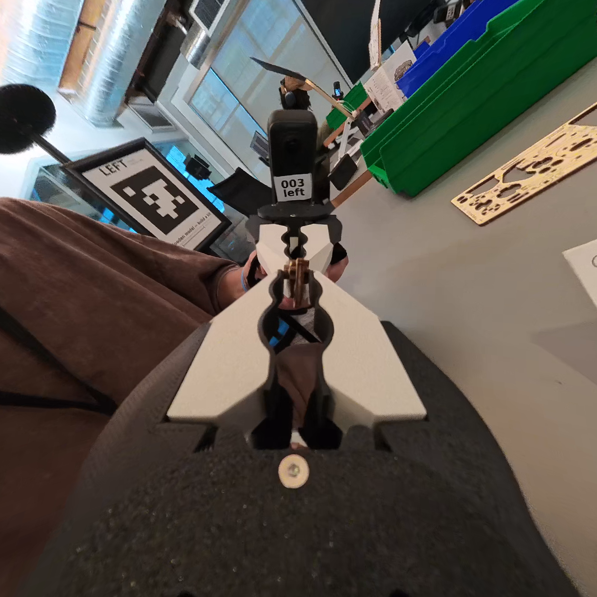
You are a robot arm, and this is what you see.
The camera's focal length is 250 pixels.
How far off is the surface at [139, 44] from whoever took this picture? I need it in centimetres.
268.2 centimetres
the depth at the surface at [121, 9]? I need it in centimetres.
234.9 centimetres
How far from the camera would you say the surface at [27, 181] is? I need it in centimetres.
224.3 centimetres
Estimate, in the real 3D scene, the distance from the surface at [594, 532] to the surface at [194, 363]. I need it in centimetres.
17.4 centimetres
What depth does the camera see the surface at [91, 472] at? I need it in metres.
0.053 metres
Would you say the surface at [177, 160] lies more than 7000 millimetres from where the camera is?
nope
